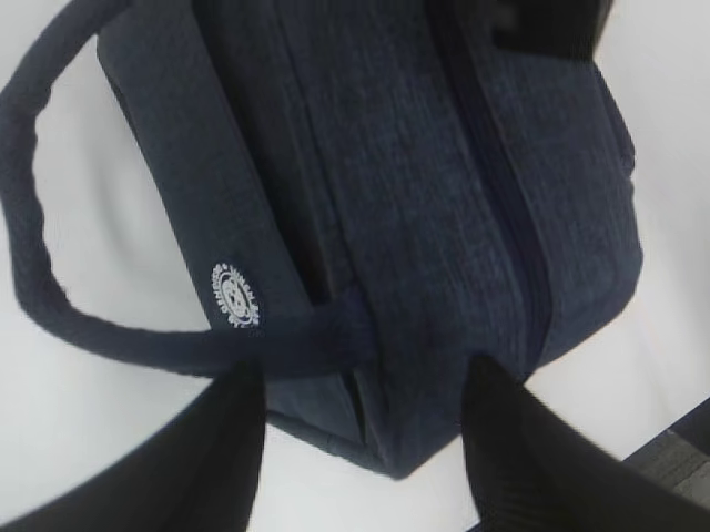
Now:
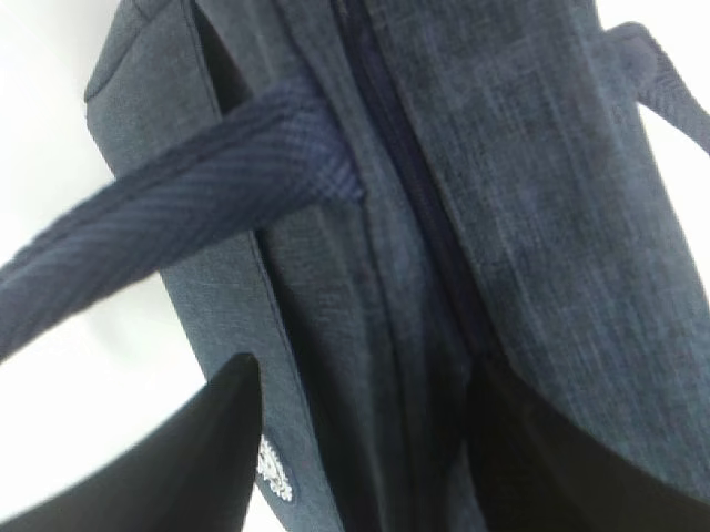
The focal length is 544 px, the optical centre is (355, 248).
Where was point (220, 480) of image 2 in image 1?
on the gripper
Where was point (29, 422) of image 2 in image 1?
[12, 296]
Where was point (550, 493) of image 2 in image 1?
on the gripper
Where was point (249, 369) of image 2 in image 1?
on the gripper
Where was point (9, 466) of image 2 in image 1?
out of view
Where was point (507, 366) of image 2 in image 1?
on the gripper
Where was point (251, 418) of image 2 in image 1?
on the gripper
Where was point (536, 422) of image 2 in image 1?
on the gripper
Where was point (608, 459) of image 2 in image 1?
on the gripper
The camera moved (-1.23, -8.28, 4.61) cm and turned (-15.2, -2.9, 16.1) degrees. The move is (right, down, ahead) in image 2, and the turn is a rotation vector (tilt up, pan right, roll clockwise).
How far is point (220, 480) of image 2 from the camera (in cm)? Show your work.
In image 1: it moves with the camera, so can't triangulate
Estimated depth: about 9.0 cm
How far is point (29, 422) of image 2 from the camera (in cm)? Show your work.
In image 1: (12, 296)
Lens distortion: small
Corrected for the turn = (12, 296) rotated by (15.2, 2.9, -16.1) degrees = (58, 240)
Shift in y = 240 - 422 = -182 px
Pixels from centre = 240 - 248 = -8 px
Depth = (focal length * move down - pixels from centre * move ahead) / shift = (544 * (-8.28) - (-8) * 4.61) / (-182) = (-4504.32 - (-36.88)) / (-182) = -4467.44 / (-182) = 24.5 cm
